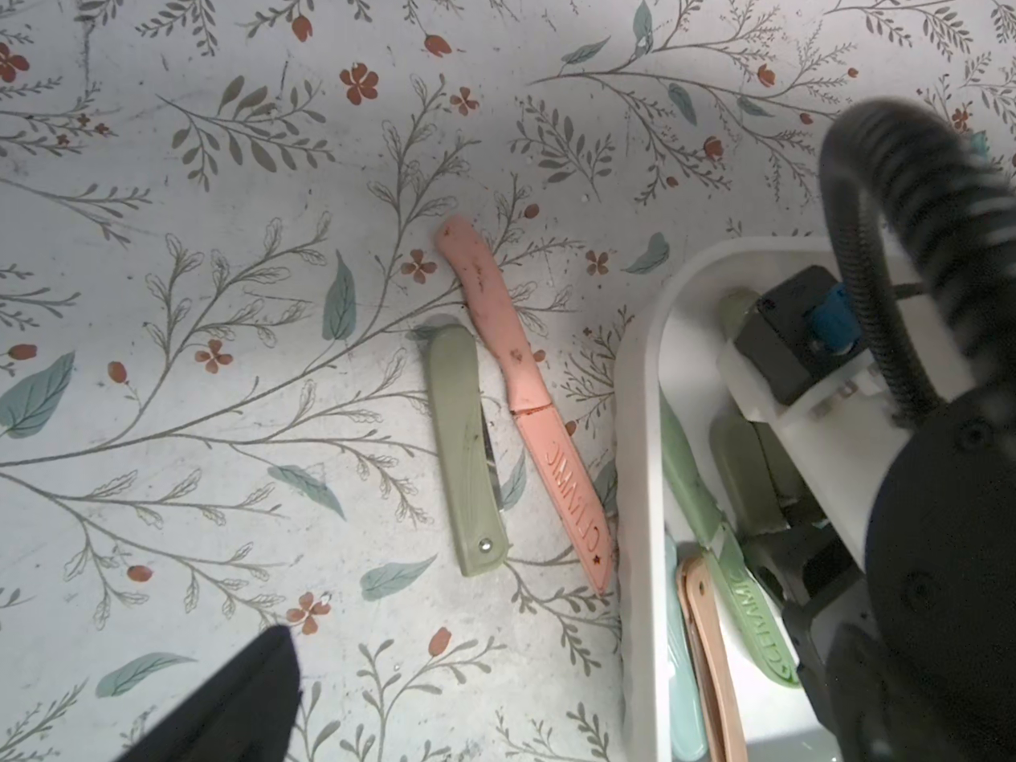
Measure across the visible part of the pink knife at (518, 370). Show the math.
Physical size ≈ 16.7 cm
Edges: (450, 218), (610, 576)
Size in the image = sqrt((610 - 450)^2 + (576 - 218)^2) = 392 px
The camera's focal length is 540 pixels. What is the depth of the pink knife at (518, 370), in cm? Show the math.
Depth = focal length * physical size / size in the image = 540 * 16.7 / 392 = 23.0 cm
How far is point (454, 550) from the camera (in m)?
0.234
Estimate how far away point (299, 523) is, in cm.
22.0
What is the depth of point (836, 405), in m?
0.170
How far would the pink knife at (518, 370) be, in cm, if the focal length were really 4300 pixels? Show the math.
Depth = focal length * physical size / size in the image = 4300 * 16.7 / 392 = 183.2 cm
